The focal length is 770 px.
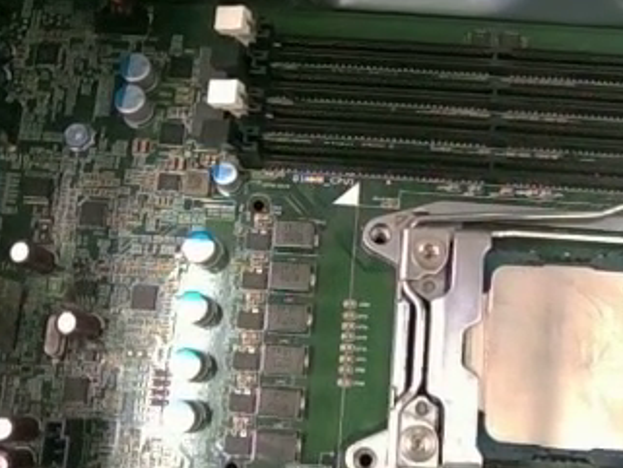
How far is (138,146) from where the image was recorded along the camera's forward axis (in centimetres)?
20.8

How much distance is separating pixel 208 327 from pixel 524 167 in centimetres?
9.1

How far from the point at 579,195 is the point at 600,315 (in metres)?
0.033

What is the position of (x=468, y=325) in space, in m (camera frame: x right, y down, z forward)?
(0.038, 0.022, 0.184)

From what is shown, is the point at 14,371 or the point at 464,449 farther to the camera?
the point at 14,371

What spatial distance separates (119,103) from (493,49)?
0.099 metres

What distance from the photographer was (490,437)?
180 mm

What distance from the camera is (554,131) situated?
198 mm

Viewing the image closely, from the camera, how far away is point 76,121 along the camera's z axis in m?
0.212

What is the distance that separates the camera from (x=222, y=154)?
0.205 metres

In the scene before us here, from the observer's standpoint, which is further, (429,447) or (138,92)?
(138,92)

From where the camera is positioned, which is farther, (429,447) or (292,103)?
(292,103)

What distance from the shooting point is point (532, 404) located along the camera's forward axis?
0.178 m

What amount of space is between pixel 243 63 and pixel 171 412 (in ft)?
0.285

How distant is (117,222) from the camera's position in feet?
0.672

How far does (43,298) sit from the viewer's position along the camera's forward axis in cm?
20.2

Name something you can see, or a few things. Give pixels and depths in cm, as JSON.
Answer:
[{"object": "green motherboard", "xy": [55, 72], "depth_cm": 21.6}]

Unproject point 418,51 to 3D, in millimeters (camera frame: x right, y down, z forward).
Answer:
(29, -49, 206)
